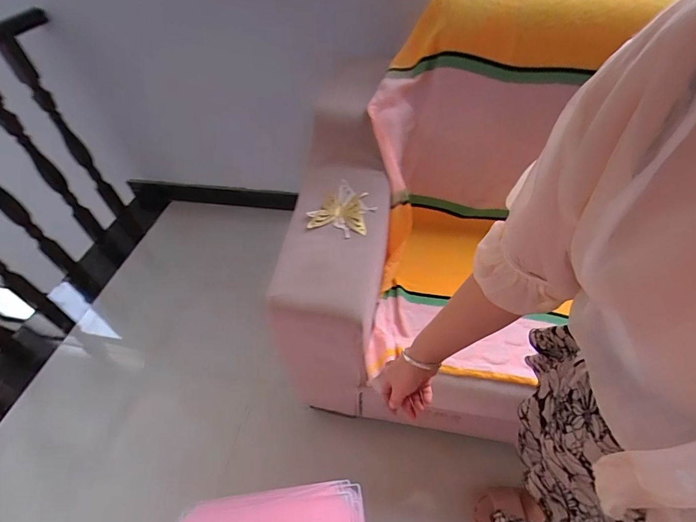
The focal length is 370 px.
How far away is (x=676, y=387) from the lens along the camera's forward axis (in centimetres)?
20.5

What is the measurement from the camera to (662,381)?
213mm

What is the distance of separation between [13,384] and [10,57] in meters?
1.32

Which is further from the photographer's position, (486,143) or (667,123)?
(486,143)

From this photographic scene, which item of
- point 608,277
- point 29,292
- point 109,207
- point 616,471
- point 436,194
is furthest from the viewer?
point 109,207

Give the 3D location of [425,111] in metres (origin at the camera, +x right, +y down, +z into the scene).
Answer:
(0.196, -0.383, 0.944)

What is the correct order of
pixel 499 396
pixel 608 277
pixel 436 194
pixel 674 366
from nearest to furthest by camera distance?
pixel 674 366
pixel 608 277
pixel 499 396
pixel 436 194

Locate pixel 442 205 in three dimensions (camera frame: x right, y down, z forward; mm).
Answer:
(274, -160, 1078)

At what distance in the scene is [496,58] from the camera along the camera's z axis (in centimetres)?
92.4

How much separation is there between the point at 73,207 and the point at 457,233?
185.6 cm

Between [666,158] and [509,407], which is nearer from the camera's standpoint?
[666,158]

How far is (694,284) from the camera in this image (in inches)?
7.31

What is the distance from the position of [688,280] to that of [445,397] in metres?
0.71

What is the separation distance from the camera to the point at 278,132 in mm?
1077

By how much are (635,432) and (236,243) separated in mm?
2019

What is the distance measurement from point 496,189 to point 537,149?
13.9cm

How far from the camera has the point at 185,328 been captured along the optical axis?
1.76 metres

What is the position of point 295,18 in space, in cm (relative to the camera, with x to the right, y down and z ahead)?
(-7.5, -34.4, 52.2)

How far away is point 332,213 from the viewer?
879 millimetres

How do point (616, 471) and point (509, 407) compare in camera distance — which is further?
point (509, 407)

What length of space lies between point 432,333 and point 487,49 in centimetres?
78.3

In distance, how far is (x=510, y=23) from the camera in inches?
34.77

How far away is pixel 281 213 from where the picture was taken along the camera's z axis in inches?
80.50
